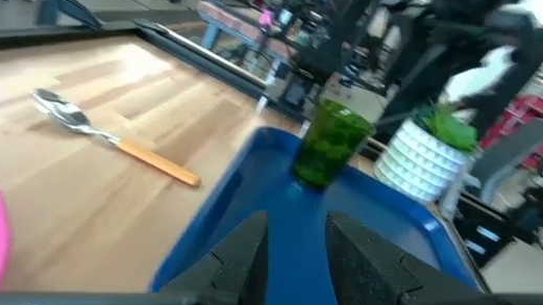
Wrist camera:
Input: Please compute the straight-line distance between the point at (501,147) and the point at (21,47).
[A] 247.8 centimetres
[B] 145.0 centimetres
Output: A
Input: For this image, determine the depth of the point at (21,47).
[A] 87.0 centimetres
[B] 45.8 centimetres
[C] 24.1 centimetres
[D] 165.5 centimetres
Output: B
Input: depth of the point at (409,43)
[A] 23.5 centimetres
[B] 38.1 centimetres
Output: B
Input: Depth-wise, the point at (292,126) or the point at (353,294): which comes first?
[A] the point at (353,294)
[B] the point at (292,126)
Output: A
Input: Is the gap between the camera and the point at (24,228) smaller than 10 centimetres?
[A] Yes
[B] No
Output: B
